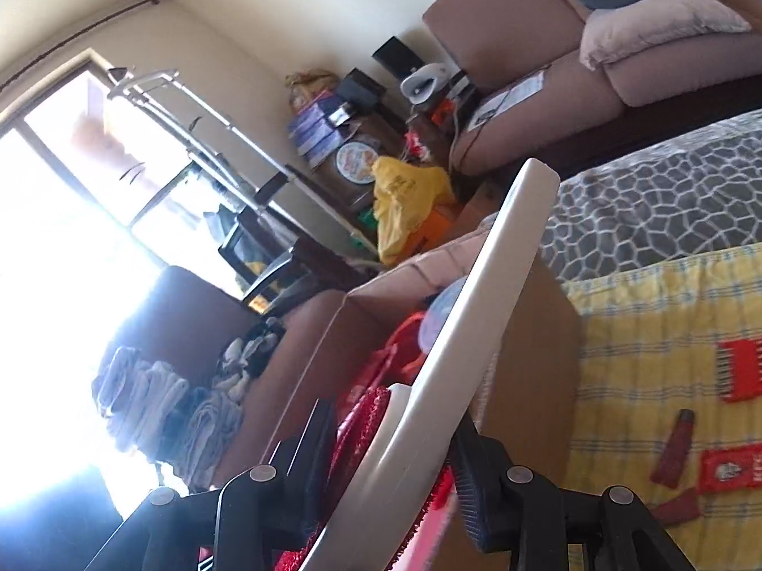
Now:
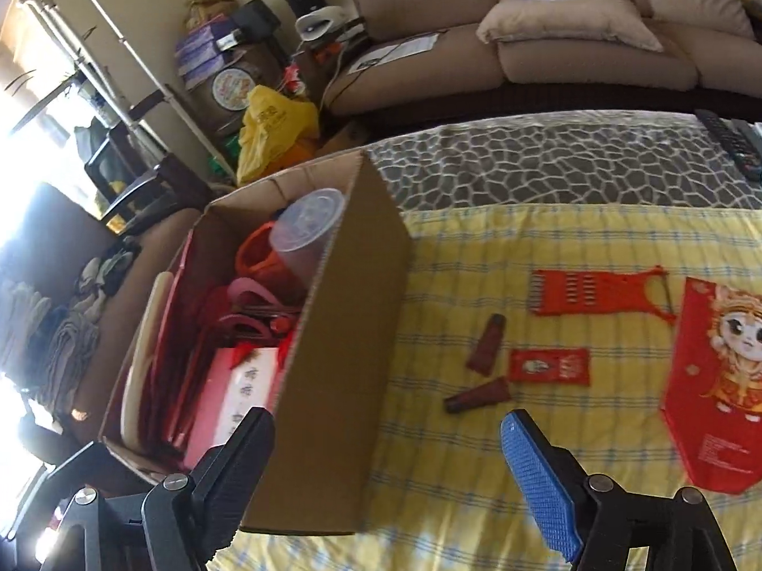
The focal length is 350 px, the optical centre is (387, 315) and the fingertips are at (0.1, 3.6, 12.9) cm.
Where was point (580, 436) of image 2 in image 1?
out of view
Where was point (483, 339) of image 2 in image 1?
[671, 442]
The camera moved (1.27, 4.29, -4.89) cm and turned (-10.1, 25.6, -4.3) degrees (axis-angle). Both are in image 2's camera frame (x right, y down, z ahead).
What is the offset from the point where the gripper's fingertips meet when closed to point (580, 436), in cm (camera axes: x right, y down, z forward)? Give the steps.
In image 1: out of view, so can't triangulate
Depth ≈ 23.6 cm
Right of the camera ≈ 15.4 cm
Down from the camera ≈ 9.6 cm
Offset = (right, down, depth) - fingertips = (15.4, 9.6, 23.6) - (0.1, 3.6, 12.9) = (15.3, 6.0, 10.7) cm
If I closed now, would that point be between the fingertips? no
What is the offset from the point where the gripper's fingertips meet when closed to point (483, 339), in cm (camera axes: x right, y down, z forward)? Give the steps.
In image 1: (671, 442)
Lens distortion: too large to triangulate
Depth ≈ 30.7 cm
Right of the camera ≈ 8.7 cm
Down from the camera ≈ 2.2 cm
Offset = (right, down, depth) - fingertips = (8.7, 2.2, 30.7) - (0.1, 3.6, 12.9) = (8.6, -1.4, 17.8) cm
If I closed now, would that point be between the fingertips? no
